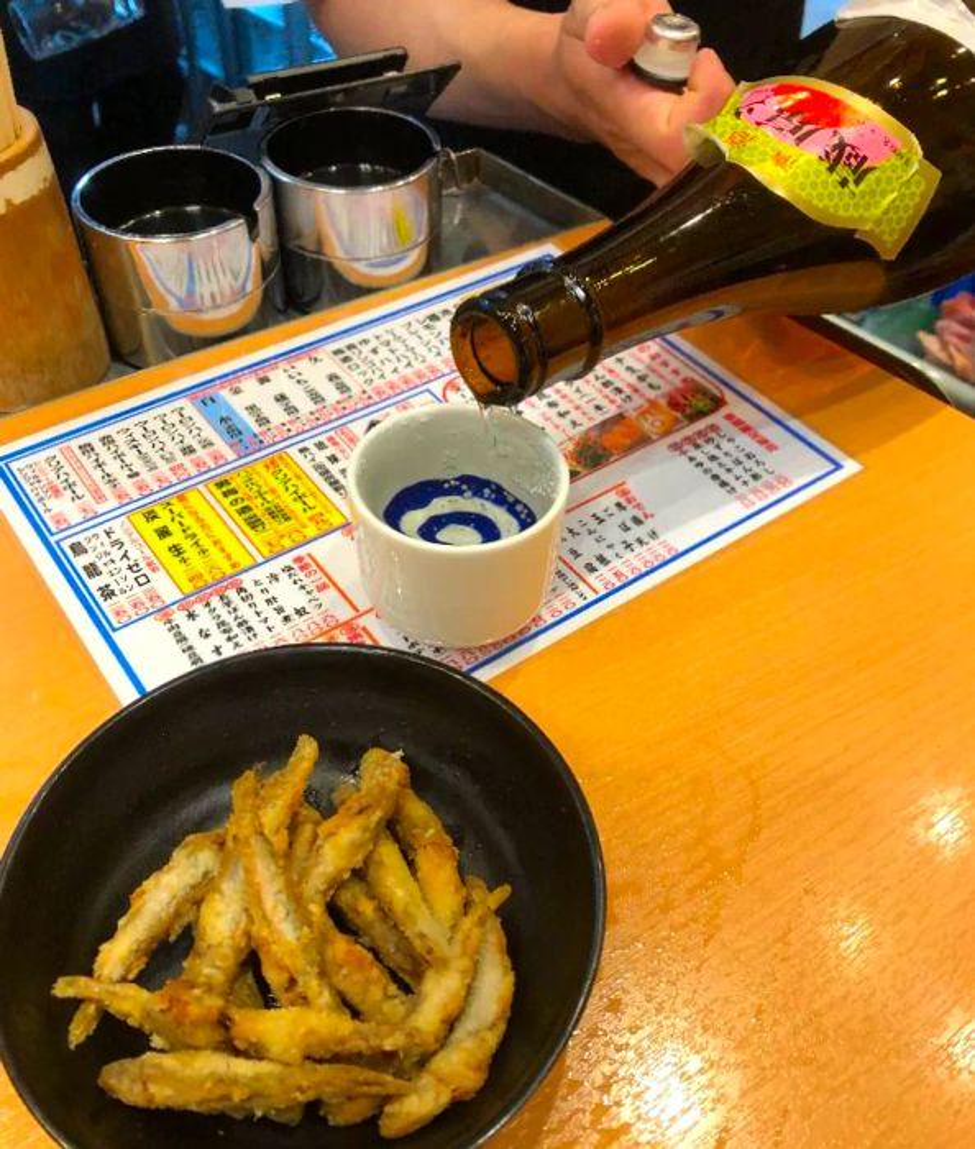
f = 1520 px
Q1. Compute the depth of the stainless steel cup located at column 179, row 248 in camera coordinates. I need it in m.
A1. 0.594

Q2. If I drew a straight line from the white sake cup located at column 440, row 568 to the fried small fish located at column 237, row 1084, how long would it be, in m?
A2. 0.169

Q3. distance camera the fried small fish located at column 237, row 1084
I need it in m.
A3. 0.391

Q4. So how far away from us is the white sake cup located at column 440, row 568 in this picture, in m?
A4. 0.483

